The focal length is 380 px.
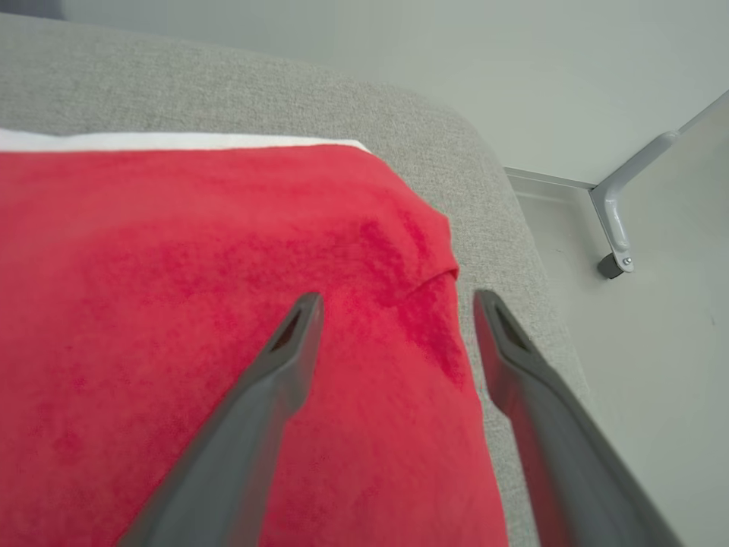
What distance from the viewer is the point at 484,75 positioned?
0.56 meters

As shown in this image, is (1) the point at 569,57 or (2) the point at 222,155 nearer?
(2) the point at 222,155

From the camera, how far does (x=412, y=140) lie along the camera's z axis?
0.816 ft

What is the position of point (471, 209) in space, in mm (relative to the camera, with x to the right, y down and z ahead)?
(69, -41, 237)

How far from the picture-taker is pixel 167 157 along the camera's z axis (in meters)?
0.16

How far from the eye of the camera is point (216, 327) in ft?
0.42

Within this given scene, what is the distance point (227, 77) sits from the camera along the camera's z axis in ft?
0.69

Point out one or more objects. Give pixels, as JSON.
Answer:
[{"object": "pale floor", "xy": [694, 381]}]

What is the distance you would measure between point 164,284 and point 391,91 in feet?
0.71

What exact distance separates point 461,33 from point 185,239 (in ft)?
1.69

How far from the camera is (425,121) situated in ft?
0.89

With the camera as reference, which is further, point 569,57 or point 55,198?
point 569,57

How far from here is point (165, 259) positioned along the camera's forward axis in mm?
132

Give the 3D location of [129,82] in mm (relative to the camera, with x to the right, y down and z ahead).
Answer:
(-114, -93, 184)

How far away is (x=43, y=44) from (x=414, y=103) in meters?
0.22

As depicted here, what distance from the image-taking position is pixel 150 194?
145 millimetres

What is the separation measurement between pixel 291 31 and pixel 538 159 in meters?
0.52

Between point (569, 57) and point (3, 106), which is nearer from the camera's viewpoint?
point (3, 106)
